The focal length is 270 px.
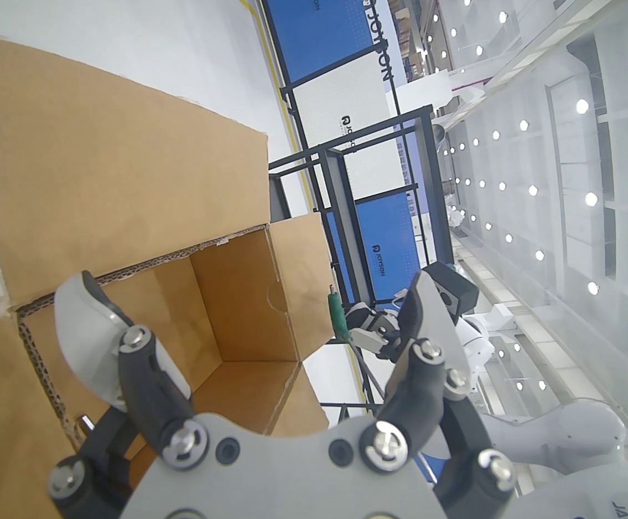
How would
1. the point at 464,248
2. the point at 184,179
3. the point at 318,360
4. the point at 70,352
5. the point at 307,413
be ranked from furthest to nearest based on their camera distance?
the point at 464,248 → the point at 318,360 → the point at 307,413 → the point at 184,179 → the point at 70,352

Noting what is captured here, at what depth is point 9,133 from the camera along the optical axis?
91 mm

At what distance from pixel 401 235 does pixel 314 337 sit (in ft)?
9.253

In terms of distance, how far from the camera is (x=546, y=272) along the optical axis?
4.935 meters

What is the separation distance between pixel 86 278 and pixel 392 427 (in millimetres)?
108

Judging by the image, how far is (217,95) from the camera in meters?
1.725

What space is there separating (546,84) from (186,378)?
627.9 cm

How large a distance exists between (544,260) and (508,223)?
97.0cm

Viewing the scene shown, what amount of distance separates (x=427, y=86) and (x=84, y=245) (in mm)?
5331

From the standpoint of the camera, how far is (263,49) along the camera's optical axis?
2.627 m

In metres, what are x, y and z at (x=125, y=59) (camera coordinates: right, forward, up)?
(-0.836, 1.058, 0.898)

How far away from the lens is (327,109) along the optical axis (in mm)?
2857

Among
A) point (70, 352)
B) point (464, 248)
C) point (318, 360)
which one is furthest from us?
point (464, 248)

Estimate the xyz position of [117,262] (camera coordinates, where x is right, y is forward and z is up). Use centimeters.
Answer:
(-11.8, 14.6, -0.2)

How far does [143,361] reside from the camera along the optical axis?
7.0cm

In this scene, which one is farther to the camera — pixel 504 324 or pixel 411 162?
pixel 504 324

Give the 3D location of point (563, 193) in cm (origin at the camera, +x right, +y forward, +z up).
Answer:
(399.9, 439.7, 106.4)

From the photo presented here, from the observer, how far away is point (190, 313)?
40.4cm

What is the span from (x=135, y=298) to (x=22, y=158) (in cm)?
25.6

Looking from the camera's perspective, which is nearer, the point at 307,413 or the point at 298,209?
the point at 307,413

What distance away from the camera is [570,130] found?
4.116 m

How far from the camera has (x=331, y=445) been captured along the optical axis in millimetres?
62

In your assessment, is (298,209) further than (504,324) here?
No
